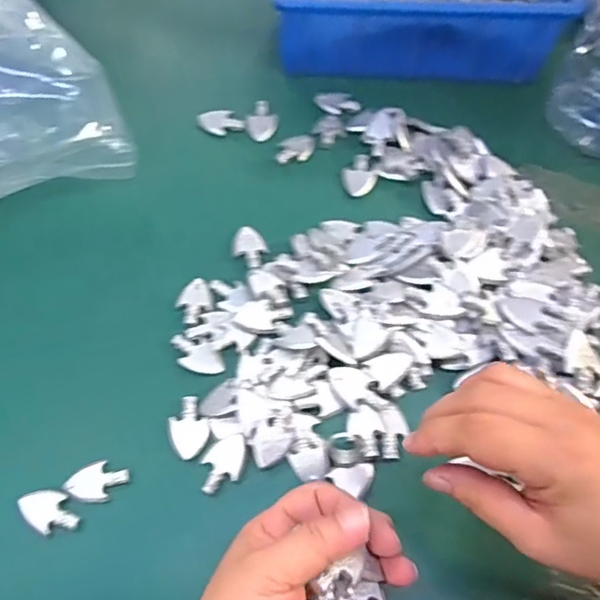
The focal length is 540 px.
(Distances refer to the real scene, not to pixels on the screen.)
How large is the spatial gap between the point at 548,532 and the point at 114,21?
570 mm

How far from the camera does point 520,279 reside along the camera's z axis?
1.274 ft

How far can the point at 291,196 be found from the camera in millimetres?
448

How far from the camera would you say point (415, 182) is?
0.456 m

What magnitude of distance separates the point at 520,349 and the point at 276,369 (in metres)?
0.156

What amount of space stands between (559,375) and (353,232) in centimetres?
17.1

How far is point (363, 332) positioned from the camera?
368 millimetres

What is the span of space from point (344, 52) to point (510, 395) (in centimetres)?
36.2

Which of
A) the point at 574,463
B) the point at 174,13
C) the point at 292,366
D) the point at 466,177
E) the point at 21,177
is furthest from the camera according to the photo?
the point at 174,13

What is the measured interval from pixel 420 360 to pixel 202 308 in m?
0.154

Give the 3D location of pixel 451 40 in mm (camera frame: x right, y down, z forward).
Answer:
(120, -208, 488)

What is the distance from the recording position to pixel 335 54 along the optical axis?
50.9cm

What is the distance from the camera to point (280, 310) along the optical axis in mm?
388

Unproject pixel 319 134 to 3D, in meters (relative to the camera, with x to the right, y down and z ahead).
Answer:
(0.014, -0.136, 0.481)

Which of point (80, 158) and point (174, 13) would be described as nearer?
point (80, 158)

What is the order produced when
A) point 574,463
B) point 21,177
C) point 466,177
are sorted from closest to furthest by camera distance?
point 574,463, point 21,177, point 466,177

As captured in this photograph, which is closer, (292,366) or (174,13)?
(292,366)

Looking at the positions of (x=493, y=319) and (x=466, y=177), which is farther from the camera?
(x=466, y=177)

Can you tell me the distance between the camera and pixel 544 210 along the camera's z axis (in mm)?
424

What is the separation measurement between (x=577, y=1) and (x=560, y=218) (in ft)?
0.532

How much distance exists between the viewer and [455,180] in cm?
44.9

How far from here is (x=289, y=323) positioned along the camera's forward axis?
0.377 meters

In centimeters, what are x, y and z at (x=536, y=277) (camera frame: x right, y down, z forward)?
(15.8, -1.2, 39.3)
